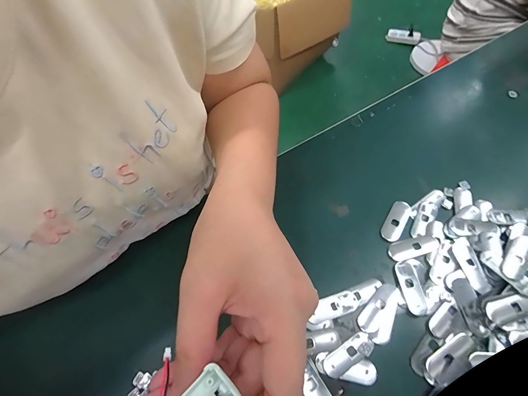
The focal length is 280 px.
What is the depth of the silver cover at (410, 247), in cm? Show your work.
Edges: (388, 254), (438, 241)
True size ≈ 5.3 cm
Size in pixels = √((438 − 388)² + (254 − 241)²) = 52 px
Distance from the camera = focal length × true size ÷ size in pixels = 280 × 5.3 ÷ 52 = 28.5 cm
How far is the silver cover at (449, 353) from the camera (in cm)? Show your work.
Edges: (425, 376), (472, 338)
True size ≈ 5.2 cm
Size in pixels = √((472 − 425)² + (376 − 338)²) = 60 px
Distance from the camera = focal length × true size ÷ size in pixels = 280 × 5.2 ÷ 60 = 24.3 cm
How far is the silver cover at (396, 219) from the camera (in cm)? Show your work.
Edges: (405, 202), (386, 240)
True size ≈ 4.6 cm
Size in pixels = √((405 − 386)² + (240 − 202)²) = 42 px
Distance from the camera = focal length × true size ÷ size in pixels = 280 × 4.6 ÷ 42 = 30.7 cm
